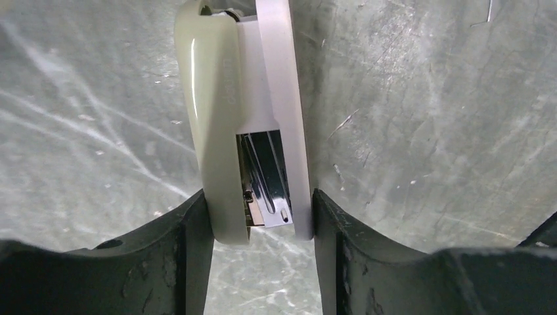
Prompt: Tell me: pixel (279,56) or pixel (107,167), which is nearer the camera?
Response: pixel (279,56)

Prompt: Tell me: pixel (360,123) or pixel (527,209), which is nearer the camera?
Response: pixel (360,123)

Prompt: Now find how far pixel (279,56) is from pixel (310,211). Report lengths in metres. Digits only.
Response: 0.062

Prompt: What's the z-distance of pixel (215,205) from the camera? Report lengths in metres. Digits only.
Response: 0.118

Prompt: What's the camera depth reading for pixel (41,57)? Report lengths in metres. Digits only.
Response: 0.123

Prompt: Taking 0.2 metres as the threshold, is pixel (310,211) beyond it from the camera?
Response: No.

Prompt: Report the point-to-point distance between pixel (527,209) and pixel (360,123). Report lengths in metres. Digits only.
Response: 0.108

